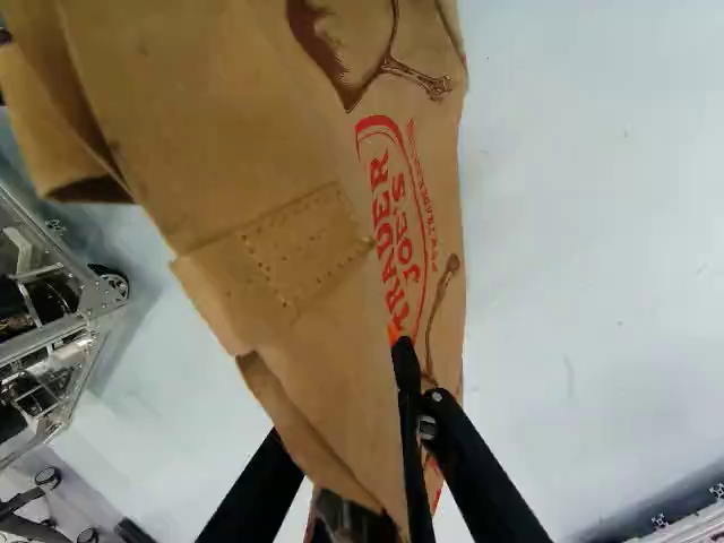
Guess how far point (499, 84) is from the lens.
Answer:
29.3 cm.
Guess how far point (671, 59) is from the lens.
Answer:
25.4 cm.
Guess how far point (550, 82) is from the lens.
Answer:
28.3 cm.
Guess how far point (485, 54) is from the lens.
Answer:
28.6 cm.
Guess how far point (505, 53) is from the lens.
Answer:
28.2 cm.
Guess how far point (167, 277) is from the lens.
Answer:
48.6 cm.
